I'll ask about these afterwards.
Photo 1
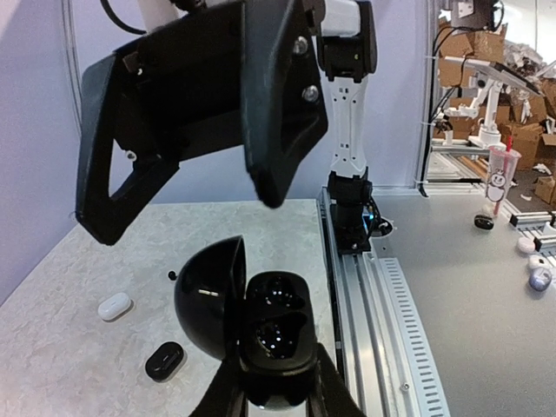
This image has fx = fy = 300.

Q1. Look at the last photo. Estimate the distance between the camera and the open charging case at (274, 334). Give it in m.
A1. 0.074

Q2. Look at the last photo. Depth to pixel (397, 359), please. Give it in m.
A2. 0.352

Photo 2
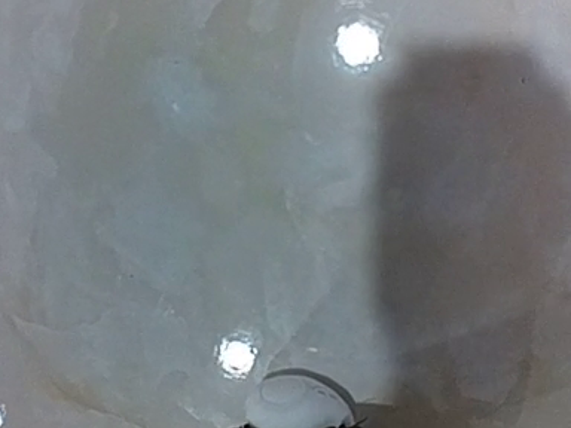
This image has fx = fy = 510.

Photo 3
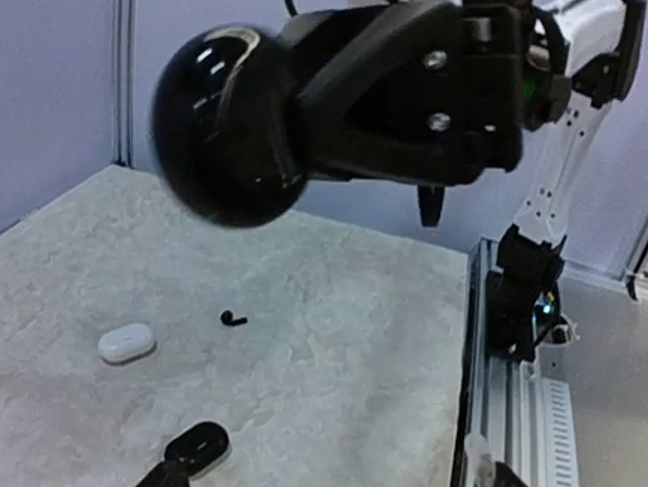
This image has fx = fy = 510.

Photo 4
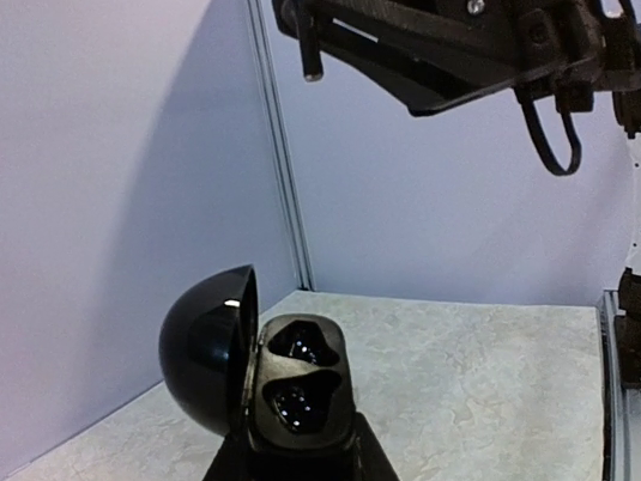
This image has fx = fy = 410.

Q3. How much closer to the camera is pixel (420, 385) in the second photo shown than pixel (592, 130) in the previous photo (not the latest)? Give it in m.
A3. 0.401

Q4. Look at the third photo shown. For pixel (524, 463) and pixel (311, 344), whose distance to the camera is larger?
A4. pixel (311, 344)

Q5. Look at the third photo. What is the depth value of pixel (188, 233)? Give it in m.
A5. 0.771

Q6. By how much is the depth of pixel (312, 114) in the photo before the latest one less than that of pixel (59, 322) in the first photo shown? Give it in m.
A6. 0.313

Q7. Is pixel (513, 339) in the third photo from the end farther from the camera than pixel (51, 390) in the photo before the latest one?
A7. no

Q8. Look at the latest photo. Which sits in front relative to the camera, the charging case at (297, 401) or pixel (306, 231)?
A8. charging case at (297, 401)

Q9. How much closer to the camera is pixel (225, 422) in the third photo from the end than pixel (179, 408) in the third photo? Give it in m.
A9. 0.379

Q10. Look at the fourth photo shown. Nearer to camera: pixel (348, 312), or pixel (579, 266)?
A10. pixel (579, 266)

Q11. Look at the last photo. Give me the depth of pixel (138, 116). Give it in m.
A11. 0.667

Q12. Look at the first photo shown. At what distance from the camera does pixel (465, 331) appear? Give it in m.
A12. 0.369

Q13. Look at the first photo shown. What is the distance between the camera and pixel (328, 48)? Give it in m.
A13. 0.421

